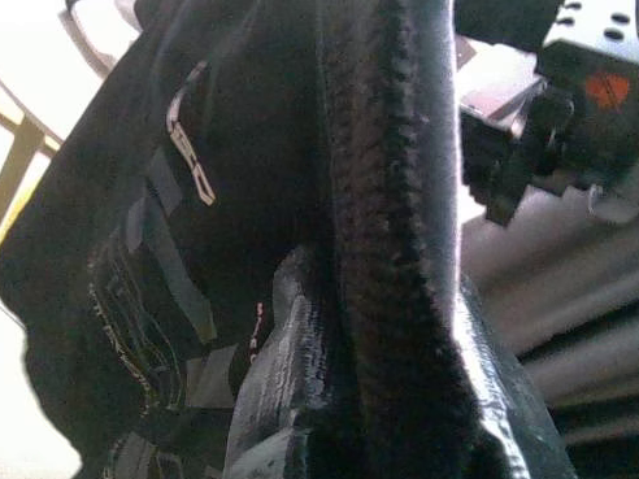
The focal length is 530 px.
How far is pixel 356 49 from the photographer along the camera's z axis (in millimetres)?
62

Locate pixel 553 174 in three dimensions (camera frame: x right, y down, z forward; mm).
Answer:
(69, -19, 152)

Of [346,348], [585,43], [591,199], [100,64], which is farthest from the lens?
[100,64]

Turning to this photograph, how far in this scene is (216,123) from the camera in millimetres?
134

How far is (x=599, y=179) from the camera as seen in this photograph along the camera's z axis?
0.490 ft

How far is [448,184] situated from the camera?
6.0 centimetres

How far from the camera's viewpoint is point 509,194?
154 mm

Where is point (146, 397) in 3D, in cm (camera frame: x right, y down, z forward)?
(-7.2, 6.6, 21.8)

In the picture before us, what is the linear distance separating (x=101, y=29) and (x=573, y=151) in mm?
504

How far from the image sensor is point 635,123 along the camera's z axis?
0.14m

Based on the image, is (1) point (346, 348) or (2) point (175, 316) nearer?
(1) point (346, 348)

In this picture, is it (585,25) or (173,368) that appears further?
(173,368)

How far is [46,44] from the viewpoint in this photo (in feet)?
1.56

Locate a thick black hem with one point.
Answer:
(388,233)

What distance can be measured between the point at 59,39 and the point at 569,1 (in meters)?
0.48

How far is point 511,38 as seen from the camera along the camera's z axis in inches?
7.21

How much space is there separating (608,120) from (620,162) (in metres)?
0.01

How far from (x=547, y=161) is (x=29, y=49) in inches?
18.81
